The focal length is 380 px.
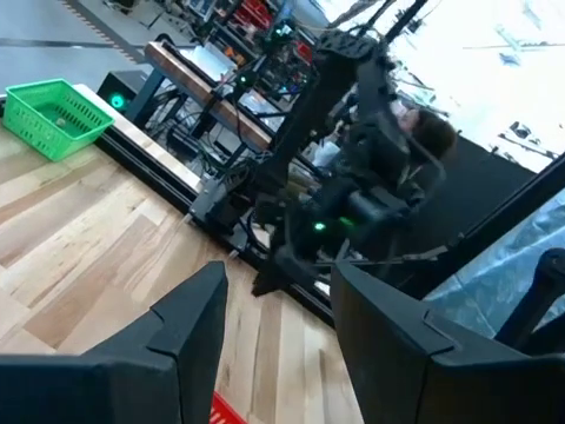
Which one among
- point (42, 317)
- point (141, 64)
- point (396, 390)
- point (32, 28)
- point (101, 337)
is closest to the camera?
point (396, 390)

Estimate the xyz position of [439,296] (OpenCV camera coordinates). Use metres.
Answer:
(1.113, 0.601, 2.815)

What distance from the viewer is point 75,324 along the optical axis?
0.369 m

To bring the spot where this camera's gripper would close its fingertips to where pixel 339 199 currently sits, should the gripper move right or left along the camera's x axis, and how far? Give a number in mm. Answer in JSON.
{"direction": "right", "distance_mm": 68}

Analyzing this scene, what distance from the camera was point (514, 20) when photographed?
385.5 centimetres

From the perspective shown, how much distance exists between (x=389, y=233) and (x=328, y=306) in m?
0.390

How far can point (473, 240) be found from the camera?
691 millimetres

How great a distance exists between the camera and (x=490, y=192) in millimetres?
3379

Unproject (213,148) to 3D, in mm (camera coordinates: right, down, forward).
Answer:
(-550, -499, 2996)

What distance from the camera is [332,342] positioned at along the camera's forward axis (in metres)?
0.728

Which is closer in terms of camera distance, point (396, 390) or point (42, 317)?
point (396, 390)

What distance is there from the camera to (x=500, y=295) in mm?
2450

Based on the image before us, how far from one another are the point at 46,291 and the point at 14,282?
0.102 ft

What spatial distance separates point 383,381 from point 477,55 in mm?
5186

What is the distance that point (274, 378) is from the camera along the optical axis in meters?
0.531

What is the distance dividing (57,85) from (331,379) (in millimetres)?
666

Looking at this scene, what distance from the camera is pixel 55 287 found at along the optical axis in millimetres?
383

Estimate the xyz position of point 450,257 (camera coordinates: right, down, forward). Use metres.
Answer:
(0.296, 0.081, 0.704)

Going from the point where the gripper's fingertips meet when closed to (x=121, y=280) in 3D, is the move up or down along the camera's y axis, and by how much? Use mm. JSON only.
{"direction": "down", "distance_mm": 66}

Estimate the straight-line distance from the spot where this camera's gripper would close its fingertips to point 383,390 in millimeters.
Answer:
41

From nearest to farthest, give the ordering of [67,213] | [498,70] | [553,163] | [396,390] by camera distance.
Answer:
[396,390] < [67,213] < [553,163] < [498,70]

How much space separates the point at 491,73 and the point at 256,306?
4.836 m

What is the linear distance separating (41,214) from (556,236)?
2.783m

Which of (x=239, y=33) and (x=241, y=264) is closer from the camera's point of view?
(x=241, y=264)

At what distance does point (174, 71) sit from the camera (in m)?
1.556

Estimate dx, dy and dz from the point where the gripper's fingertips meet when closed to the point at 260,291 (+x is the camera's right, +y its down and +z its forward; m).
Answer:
(-0.031, 0.090, 0.419)

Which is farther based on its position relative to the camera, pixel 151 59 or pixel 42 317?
pixel 151 59
